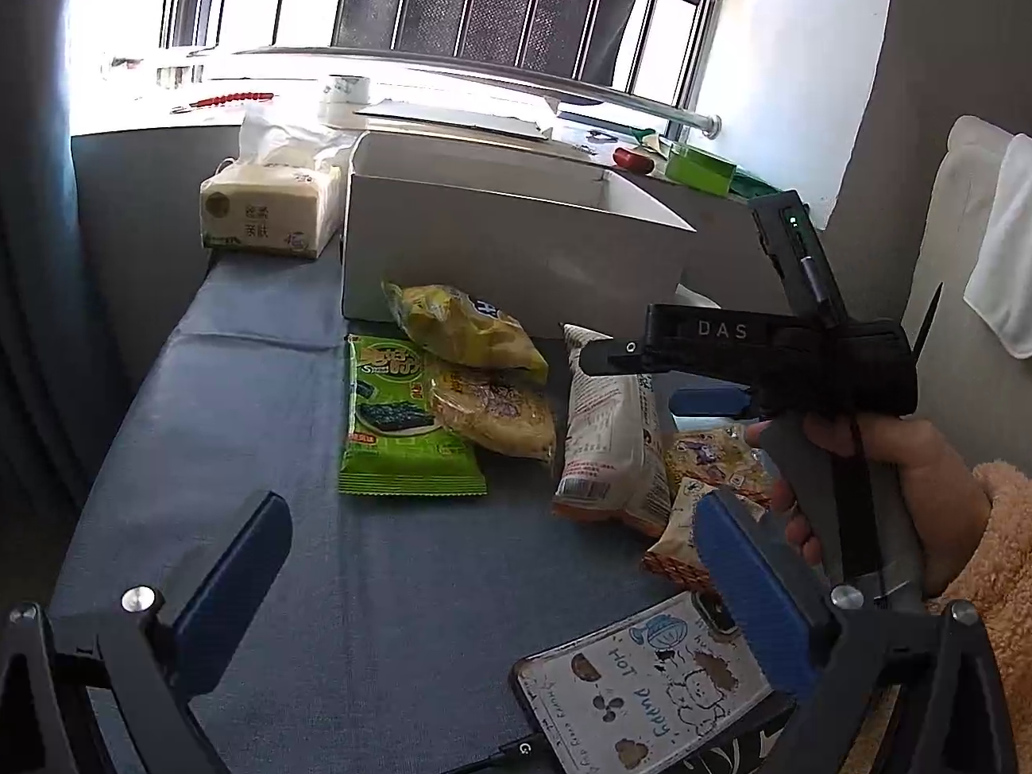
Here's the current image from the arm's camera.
With respect to the image's vertical axis, is the yellow bag at pixel [462, 330] displaced down or up from the tissue pack at pixel [268, 211]?
[a] down
[b] up
[a] down

To sit in the horizontal centre of the image, should the tissue pack at pixel [268, 211] move right or left?
[a] left
[b] right
[b] right

The tall white bag at pixel [609, 430] is the destination. Which way should the tissue pack at pixel [268, 211] be pushed: left or right?
[a] left
[b] right
[b] right

Suppose the round cake pack at pixel [494, 410] doesn't move. Would the cartoon case at pixel [649, 692] have to travel farther from the camera or closer to the camera to reach it?
[a] farther
[b] closer
[a] farther

To reach the cartoon case at pixel [649, 692], does the round cake pack at pixel [494, 410] need to go left or right, judging by the image?
[a] left
[b] right
[b] right

Is the green seaweed pack at pixel [403, 422] positioned on the right or on the left of the cartoon case at pixel [649, 692], as seen in the image?
[a] left
[b] right
[a] left

Benchmarked against the cartoon case at pixel [649, 692], is the yellow bag at pixel [462, 330] farther or closer from the viewer's standpoint?
[a] closer
[b] farther
[b] farther

In the picture, does the path from the open white box at pixel [514, 247] to the tall white bag at pixel [609, 430] go down or up?
[a] down
[b] up
[a] down

